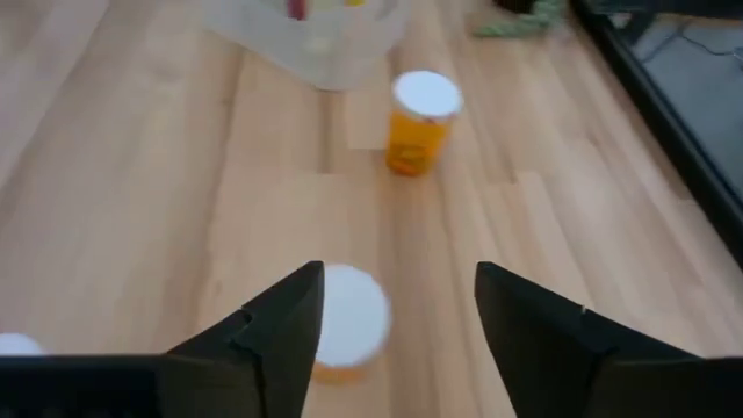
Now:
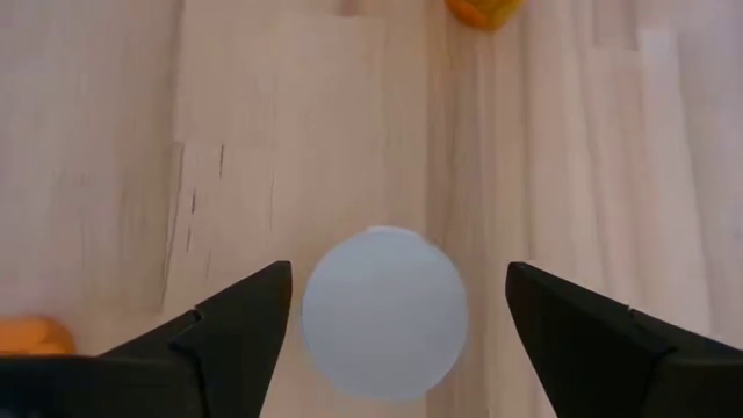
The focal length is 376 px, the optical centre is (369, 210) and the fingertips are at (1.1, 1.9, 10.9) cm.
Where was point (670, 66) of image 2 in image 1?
[541, 192]
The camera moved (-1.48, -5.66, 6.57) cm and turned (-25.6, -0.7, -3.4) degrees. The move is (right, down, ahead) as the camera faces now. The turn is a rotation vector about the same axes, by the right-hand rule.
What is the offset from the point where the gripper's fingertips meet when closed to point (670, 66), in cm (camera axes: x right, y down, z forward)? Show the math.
Same point in image 1: (541, 192)
Lens distortion: small
Without the rotation = (541, 192) rotated by (25.6, 0.7, 3.4) degrees = (575, 19)
Parallax in x = 575 − 670 = -95 px
Pixels from centre = 575 − 369 = 206 px
Depth = (focal length × move right − pixels from centre × move ahead) ÷ parallax = (376 × (-1.48) − 206 × 6.57) ÷ (-95) = (-556.48 − 1353.42) ÷ (-95) = -1909.9 ÷ (-95) = 20.1 cm
Right of the camera ≈ 16.3 cm
Down from the camera ≈ -7.8 cm
From the fingertips = (right, down, depth) − fingertips = (16.3, -7.8, 20.1) − (1.1, 1.9, 10.9) = (15.2, -9.7, 9.2) cm
Between the fingers? no
